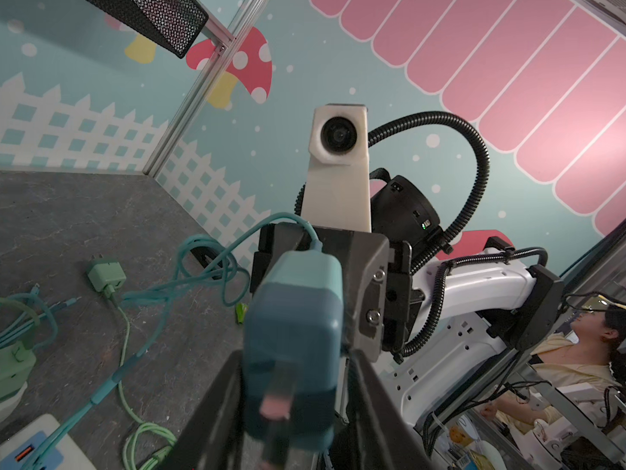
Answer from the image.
Relative to where the hand is now, is the short power strip at x=16, y=449 left or right? Answer: left
Vertical misalignment, gripper frame, to the short power strip at x=16, y=449: how much and which way (cm)? Count down as positive. Answer: +20
How far forward of the tool tip is the short power strip at x=16, y=449, along the tool axis (cm)? Answer: 7
